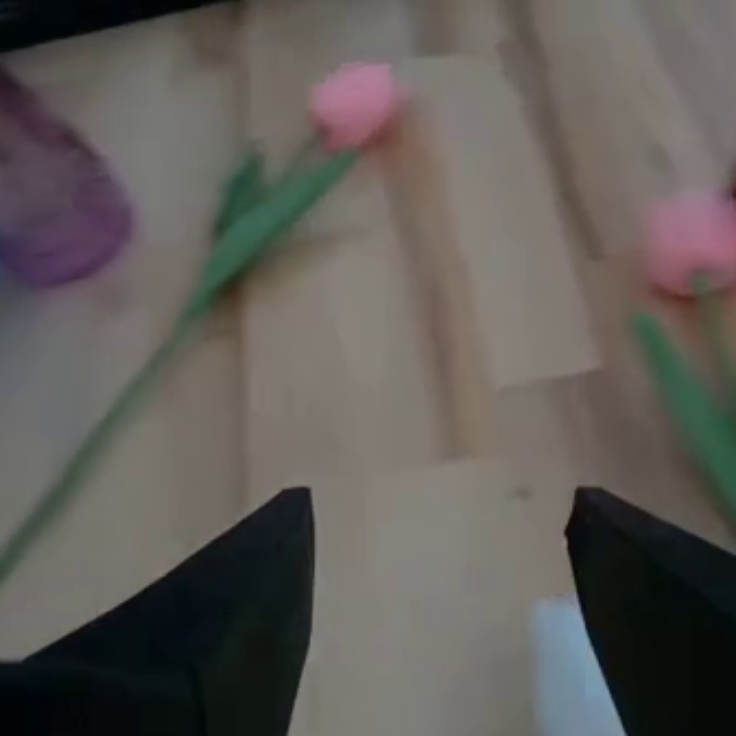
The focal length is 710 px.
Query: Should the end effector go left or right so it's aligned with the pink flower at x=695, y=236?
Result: right
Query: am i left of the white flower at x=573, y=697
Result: Yes
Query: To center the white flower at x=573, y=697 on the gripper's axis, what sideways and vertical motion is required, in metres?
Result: 0.043 to the right, 0.094 down
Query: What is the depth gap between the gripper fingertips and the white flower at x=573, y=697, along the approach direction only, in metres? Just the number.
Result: 0.061
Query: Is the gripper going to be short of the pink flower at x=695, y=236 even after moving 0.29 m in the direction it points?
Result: No
